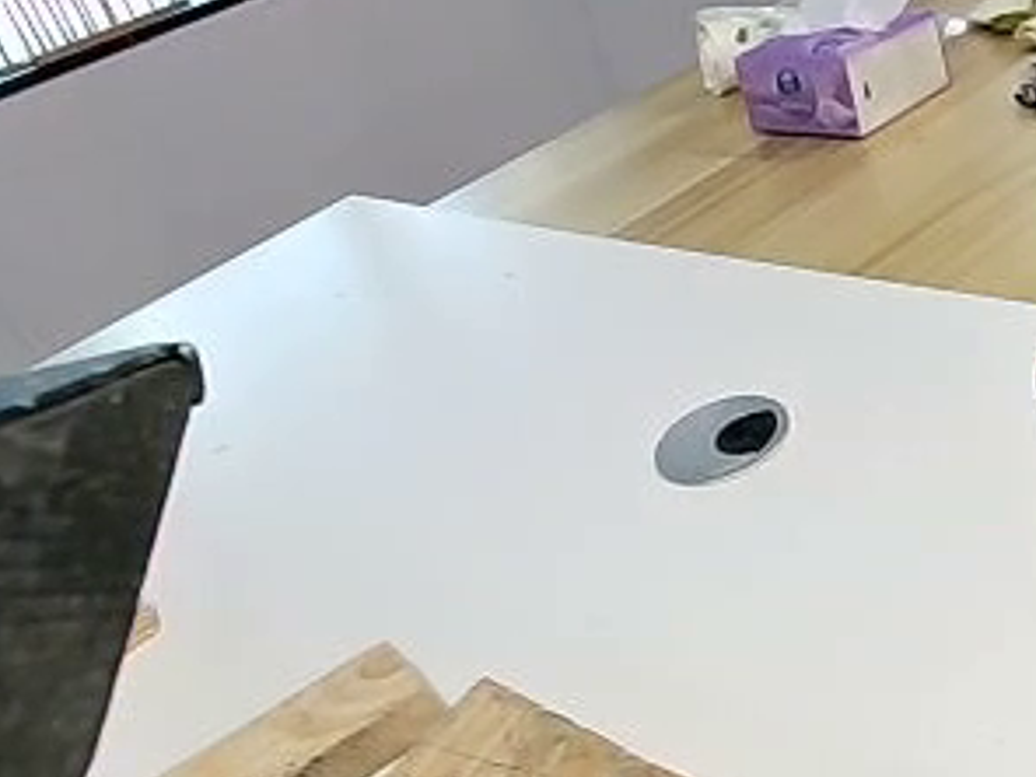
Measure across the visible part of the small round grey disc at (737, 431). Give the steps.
True size ≈ 6.1 cm
Edges: (658, 471), (783, 408)
Size in the image = √((783 - 658)² + (471 - 408)²) = 140 px
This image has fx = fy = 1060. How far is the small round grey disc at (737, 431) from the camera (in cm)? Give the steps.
Depth = focal length · true size / size in the image = 1060 · 6.1 / 140 = 46.2 cm
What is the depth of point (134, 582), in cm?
8.8
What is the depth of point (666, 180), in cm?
83.5
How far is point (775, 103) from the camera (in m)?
0.803
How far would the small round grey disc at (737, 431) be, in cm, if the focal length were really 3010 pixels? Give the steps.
Depth = focal length · true size / size in the image = 3010 · 6.1 / 140 = 131.2 cm
